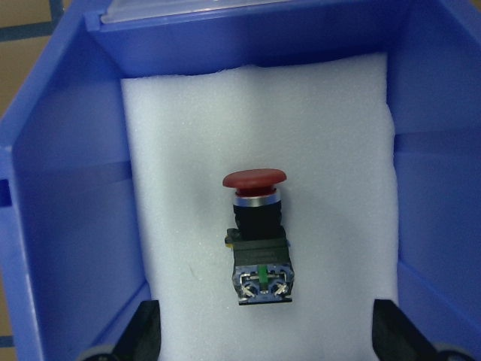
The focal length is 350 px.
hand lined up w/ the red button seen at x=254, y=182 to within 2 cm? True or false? false
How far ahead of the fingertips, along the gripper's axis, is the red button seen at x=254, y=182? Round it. I'd say 0.04 m.
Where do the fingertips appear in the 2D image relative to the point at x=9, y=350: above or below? The fingertips appear above the point at x=9, y=350 in the 2D image.
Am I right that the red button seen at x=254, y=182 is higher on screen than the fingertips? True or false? True.
